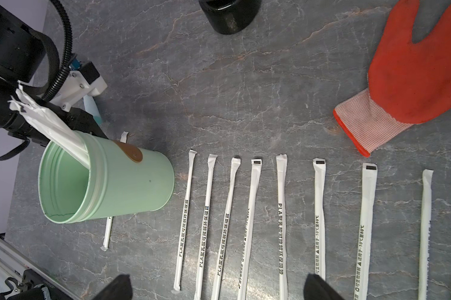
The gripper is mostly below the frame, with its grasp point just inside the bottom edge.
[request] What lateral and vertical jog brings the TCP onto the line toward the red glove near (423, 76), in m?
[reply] Translate 0.228 metres to the right and 0.078 metres up.
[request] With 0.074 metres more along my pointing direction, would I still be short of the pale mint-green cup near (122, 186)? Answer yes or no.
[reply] yes
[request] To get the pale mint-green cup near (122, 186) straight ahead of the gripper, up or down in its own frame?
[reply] To aim directly at the pale mint-green cup near (122, 186), the end effector must shift, in its own frame, down.
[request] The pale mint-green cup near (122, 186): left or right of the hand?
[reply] left
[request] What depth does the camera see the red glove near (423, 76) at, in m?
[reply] 0.223 metres.
